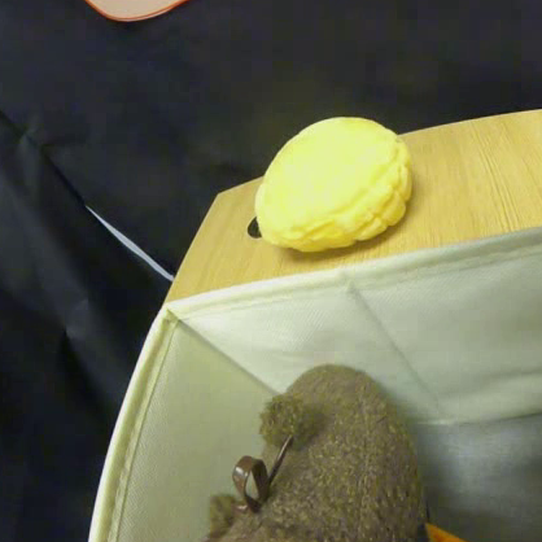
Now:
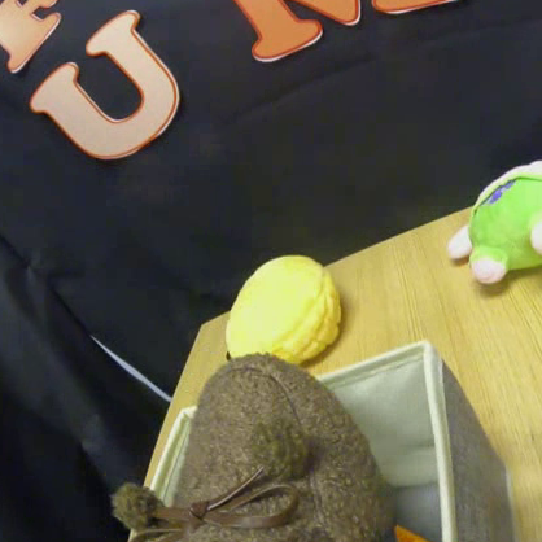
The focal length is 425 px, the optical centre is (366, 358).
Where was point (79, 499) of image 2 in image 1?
[58, 395]
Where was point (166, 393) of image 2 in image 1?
[167, 271]
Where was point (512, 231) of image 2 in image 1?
out of view
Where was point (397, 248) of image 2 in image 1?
[479, 130]
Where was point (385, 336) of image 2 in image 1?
[469, 226]
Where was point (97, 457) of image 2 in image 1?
[81, 343]
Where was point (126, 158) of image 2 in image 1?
[153, 19]
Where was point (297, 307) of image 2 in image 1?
[362, 174]
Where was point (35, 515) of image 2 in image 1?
[9, 421]
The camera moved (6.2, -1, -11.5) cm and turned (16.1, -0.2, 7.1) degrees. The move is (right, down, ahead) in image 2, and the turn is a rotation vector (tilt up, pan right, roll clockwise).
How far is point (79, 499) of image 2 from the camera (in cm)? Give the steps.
Match in image 1: (58, 395)
Lens distortion: too large to triangulate
Depth ≈ 69.4 cm
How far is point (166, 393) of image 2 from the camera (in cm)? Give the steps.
Match in image 1: (167, 271)
Lens distortion: too large to triangulate
Depth ≈ 105.2 cm
